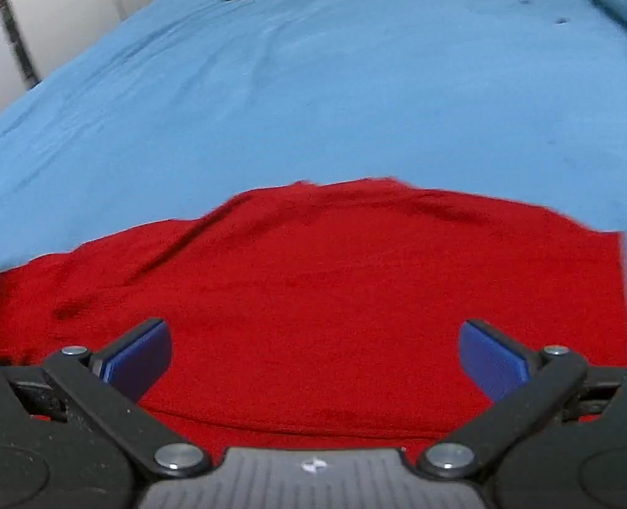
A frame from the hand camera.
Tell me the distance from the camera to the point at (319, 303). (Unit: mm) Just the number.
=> 312
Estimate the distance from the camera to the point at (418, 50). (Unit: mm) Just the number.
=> 622
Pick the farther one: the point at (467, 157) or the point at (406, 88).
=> point at (406, 88)
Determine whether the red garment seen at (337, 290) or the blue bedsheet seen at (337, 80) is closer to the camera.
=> red garment
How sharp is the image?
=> It is somewhat soft, with little fine detail in the background.
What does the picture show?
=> A gripper with blue-padded fingers is in front of a red cloth lying on a light blue fabric surface.
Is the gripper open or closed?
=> Open
